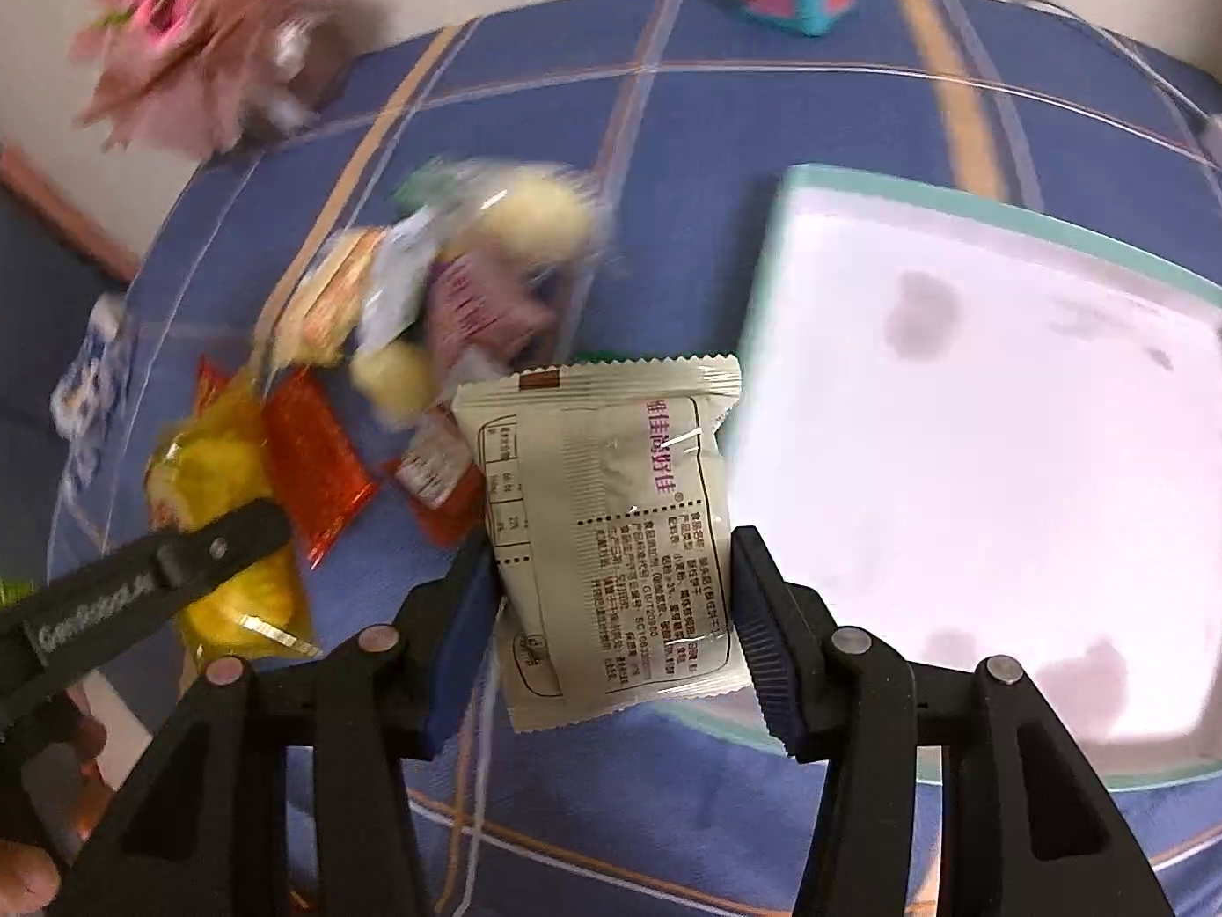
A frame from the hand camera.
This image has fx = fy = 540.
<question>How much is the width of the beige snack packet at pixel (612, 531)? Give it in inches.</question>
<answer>1.8 inches</answer>
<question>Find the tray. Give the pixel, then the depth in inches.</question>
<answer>(784, 214), 8.3 inches</answer>
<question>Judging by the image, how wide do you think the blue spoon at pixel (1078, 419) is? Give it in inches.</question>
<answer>No blue spoon in view, so I can't say.</answer>
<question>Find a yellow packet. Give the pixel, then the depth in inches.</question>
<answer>(201, 478), 5.8 inches</answer>
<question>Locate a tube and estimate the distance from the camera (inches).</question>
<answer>I don't see any tube in this image.</answer>
